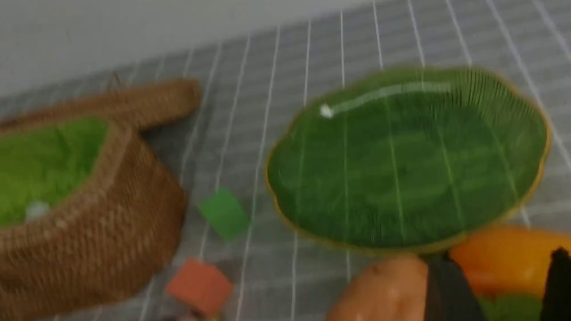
Seen from the camera, of point (471, 121) and point (309, 317) the further one is point (471, 121).
Seen from the camera, of point (206, 106) and point (53, 92) the further one is point (53, 92).
Seen from the camera, of point (271, 25) and point (177, 259) the further one is point (271, 25).
The image puts point (44, 95) at a depth of 89.4 centimeters.
Point (206, 106) and point (177, 259) are 25.8 centimeters apart.
A straight line from point (471, 121) to point (44, 95) would be 71.5 centimeters long.
